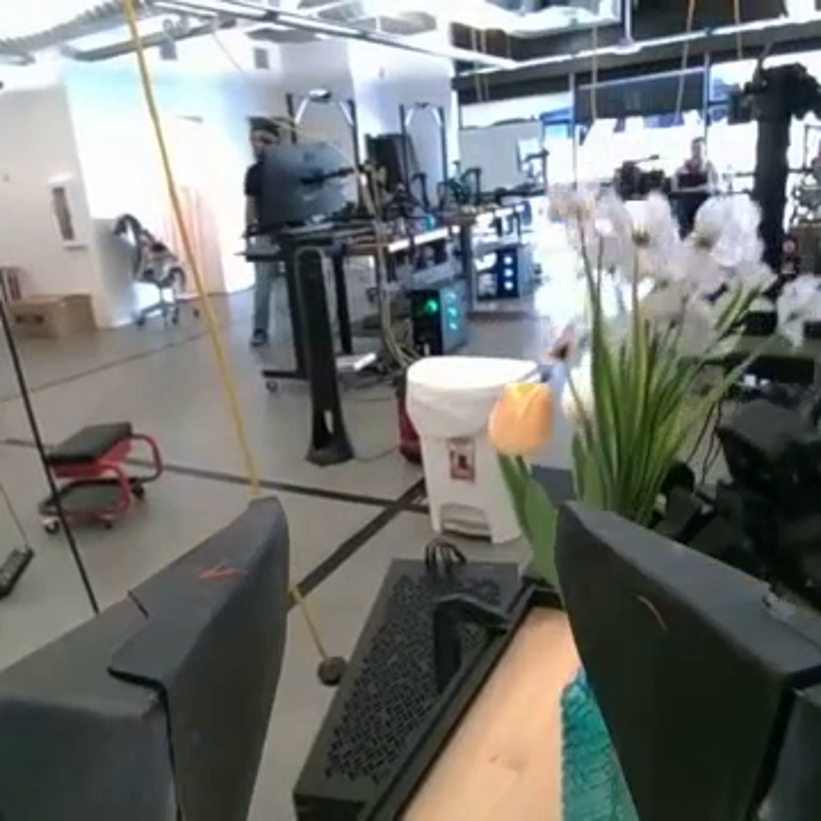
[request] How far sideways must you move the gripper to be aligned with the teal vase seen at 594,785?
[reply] 5.4 in to the right.
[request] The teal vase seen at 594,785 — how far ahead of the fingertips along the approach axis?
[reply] About 10.5 in.
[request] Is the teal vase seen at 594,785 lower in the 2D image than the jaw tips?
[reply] Yes.
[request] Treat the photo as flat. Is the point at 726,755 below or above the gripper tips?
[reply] Below.
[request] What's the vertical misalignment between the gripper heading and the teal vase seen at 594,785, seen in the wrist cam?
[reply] 12.9 in down.
